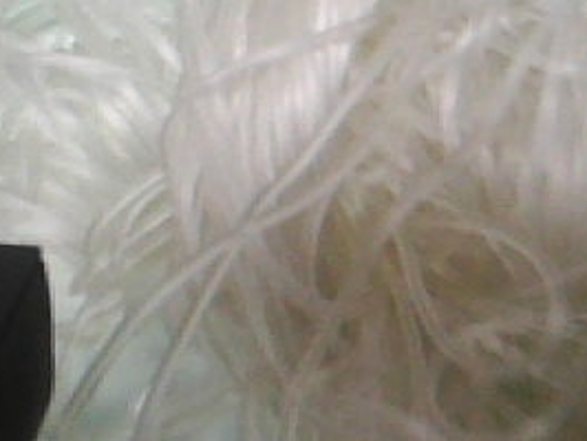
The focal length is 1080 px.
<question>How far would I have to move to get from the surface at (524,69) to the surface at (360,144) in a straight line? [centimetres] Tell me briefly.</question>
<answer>I get 2.3 cm.</answer>
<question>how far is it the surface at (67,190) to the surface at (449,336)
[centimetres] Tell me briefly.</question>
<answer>They're about 7.7 cm apart.</answer>
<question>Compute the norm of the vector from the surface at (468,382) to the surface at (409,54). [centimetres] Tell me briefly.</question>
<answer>Around 4.1 cm, point to point.</answer>
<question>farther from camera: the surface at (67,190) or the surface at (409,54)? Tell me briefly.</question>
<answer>The surface at (67,190) is further.</answer>
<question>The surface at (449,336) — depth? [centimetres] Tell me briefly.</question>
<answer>It's about 13.4 cm away.</answer>
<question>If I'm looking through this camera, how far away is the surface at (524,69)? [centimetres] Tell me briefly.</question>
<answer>About 13.6 cm.</answer>
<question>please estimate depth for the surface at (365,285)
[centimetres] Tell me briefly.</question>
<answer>The depth is 13.7 cm.</answer>
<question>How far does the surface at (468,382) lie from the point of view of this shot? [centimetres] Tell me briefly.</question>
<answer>Roughly 13.4 cm from the viewpoint.</answer>
